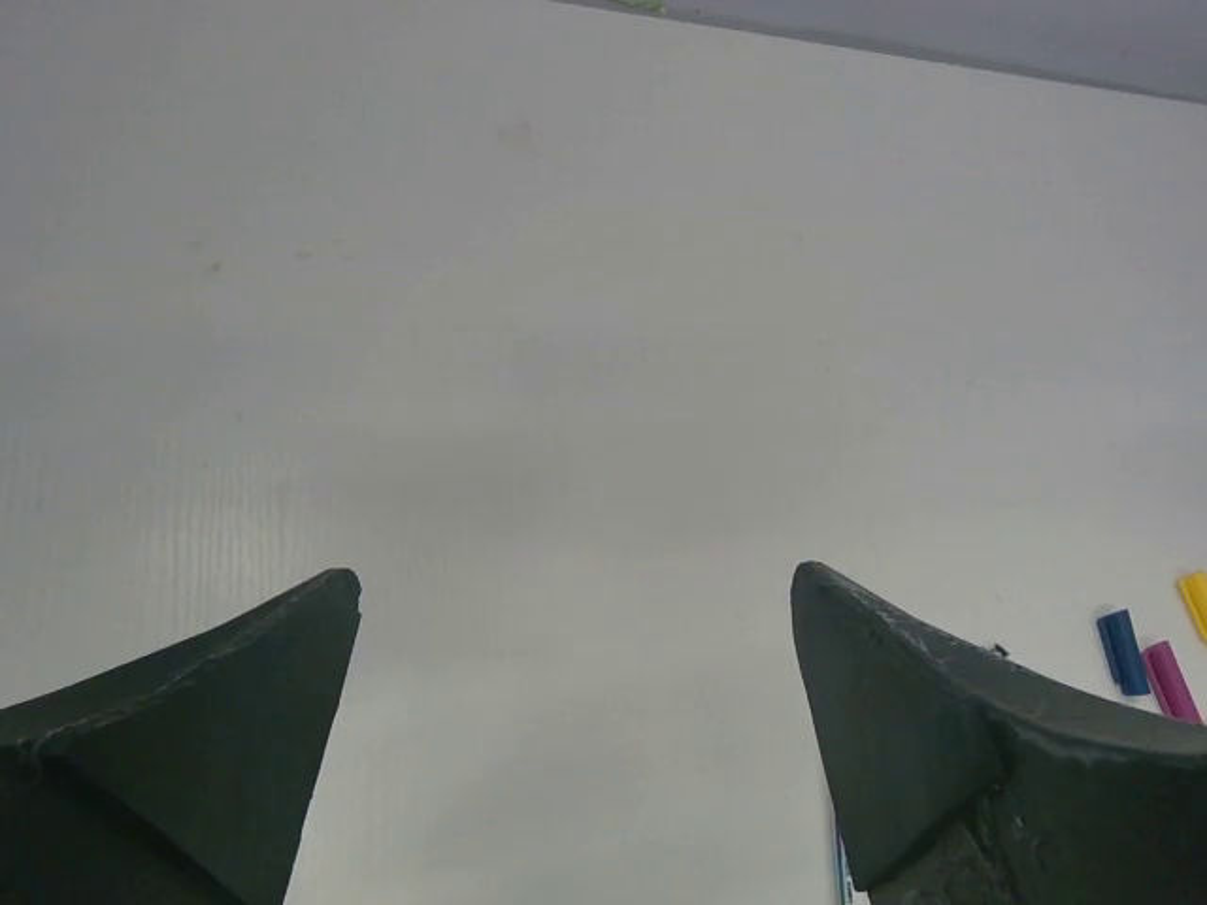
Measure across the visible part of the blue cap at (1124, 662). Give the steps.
Actual size ≈ 3.8 cm
Endpoints: (1111, 614), (1134, 694)
Size in the image = √((1134 - 1111)² + (694 - 614)²) = 83 px
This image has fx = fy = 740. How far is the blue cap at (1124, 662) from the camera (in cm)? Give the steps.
Depth = focal length × actual size / size in the image = 740 × 3.8 / 83 = 33.9 cm
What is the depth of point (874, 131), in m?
0.482
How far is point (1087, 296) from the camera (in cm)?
46.9
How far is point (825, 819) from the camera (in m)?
0.298
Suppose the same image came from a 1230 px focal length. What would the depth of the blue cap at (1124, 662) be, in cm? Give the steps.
Depth = focal length × actual size / size in the image = 1230 × 3.8 / 83 = 56.3 cm
